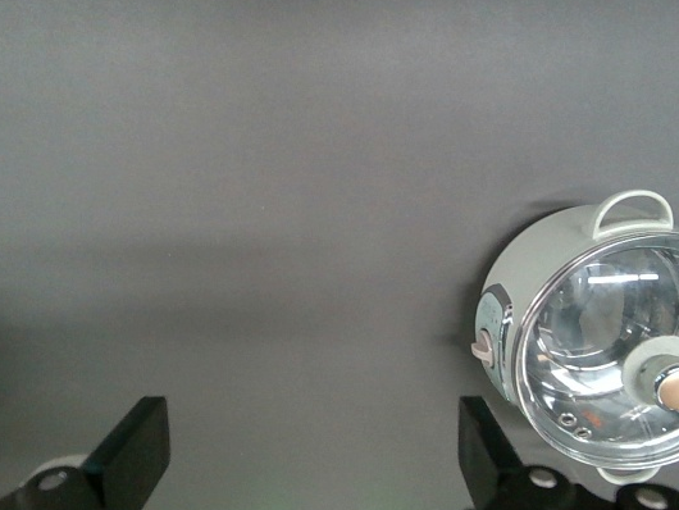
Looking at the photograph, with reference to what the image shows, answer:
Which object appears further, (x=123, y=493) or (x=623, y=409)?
(x=623, y=409)

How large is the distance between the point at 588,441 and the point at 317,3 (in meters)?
0.514

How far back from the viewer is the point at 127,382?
624mm

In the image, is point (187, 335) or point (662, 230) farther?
point (187, 335)

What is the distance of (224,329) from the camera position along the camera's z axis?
0.604m

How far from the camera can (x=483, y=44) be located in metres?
0.508

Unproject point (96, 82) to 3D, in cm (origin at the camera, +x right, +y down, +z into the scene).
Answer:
(-26.0, -18.5, 52.0)

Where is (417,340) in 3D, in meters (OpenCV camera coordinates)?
(0.094, 0.103, 0.606)

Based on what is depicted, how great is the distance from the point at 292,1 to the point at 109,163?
0.870 feet

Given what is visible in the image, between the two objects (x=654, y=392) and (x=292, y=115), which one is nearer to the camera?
(x=654, y=392)

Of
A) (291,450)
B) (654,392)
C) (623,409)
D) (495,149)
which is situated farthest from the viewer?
(291,450)

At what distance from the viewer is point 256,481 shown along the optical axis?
667mm

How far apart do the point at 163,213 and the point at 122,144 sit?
0.087m

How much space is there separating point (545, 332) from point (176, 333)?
17.14 inches

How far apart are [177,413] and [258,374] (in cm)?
12.0

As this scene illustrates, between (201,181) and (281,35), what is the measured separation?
179 mm

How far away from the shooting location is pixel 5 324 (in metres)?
0.603

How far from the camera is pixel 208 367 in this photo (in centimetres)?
61.8

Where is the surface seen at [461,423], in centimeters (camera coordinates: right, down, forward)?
(3.6, 4.9, 14.6)

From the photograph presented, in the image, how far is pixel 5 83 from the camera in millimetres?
521

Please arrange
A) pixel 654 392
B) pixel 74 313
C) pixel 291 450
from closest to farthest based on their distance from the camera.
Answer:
pixel 654 392
pixel 74 313
pixel 291 450

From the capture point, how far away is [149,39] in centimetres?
50.8

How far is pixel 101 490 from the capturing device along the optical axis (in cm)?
11.6
